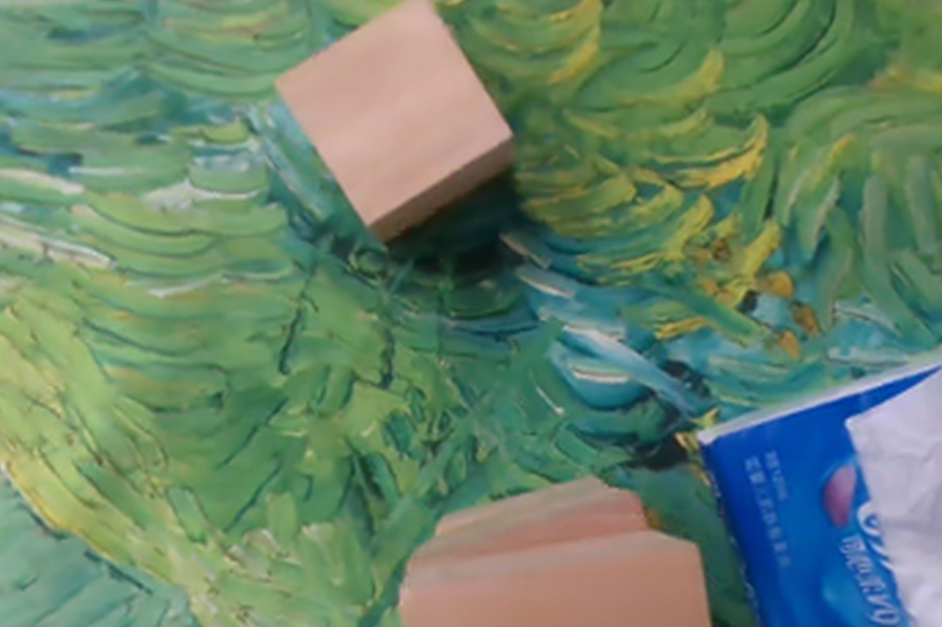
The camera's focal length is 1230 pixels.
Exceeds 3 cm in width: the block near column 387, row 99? yes
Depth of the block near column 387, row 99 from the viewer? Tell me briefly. Depth: 42.4 cm.
